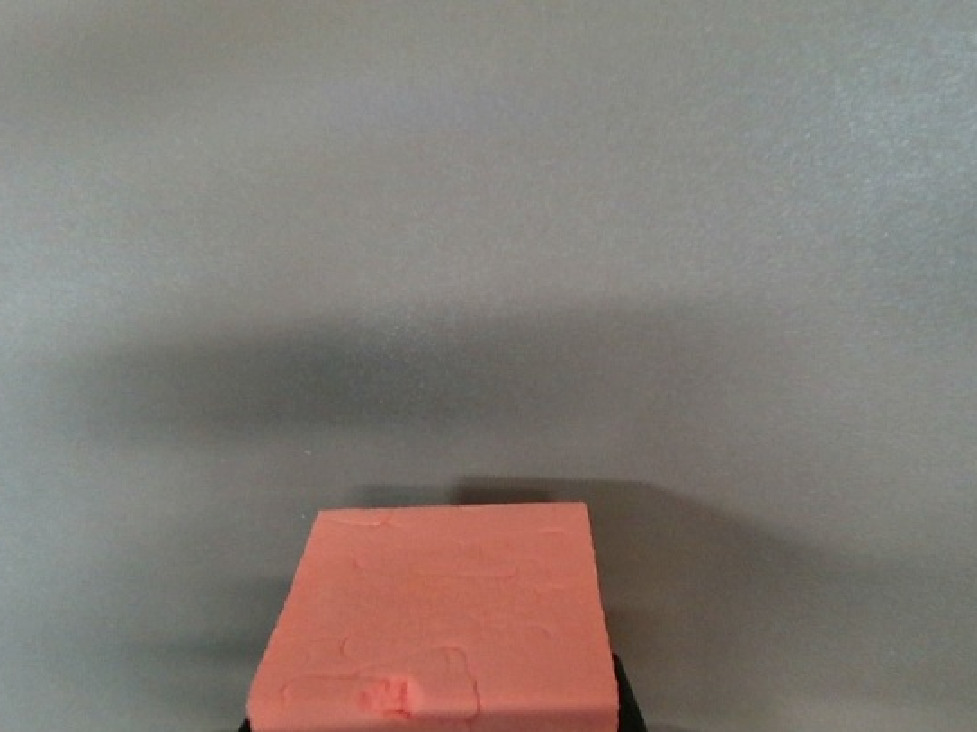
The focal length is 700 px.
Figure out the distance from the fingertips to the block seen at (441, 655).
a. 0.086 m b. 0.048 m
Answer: b
